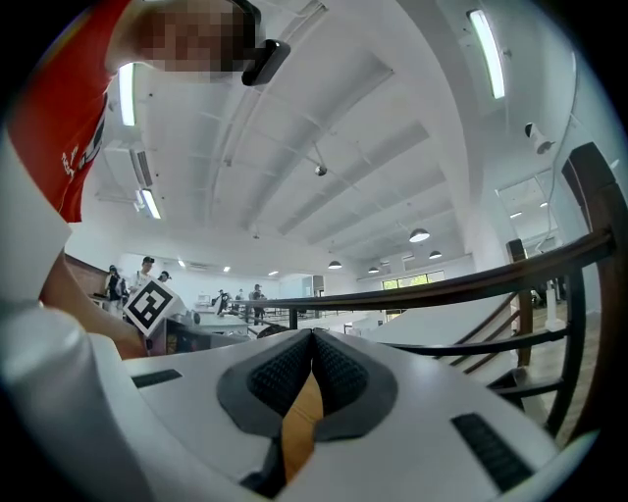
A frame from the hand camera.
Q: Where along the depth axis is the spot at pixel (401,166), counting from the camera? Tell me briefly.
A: Its depth is about 2.82 m.
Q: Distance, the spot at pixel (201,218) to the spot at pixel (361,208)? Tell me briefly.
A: About 5.02 m, straight-line.
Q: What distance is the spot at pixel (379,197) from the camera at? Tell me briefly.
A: About 3.88 m.
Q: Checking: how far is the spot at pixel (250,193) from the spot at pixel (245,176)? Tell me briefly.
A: I'd say 0.56 m.
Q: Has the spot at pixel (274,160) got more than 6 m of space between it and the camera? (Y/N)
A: N.
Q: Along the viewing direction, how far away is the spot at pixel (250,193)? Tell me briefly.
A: Maybe 3.41 m.
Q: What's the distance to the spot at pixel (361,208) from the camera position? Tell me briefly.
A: The depth is 4.40 m.
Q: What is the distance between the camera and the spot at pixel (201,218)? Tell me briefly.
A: It's about 3.91 m away.
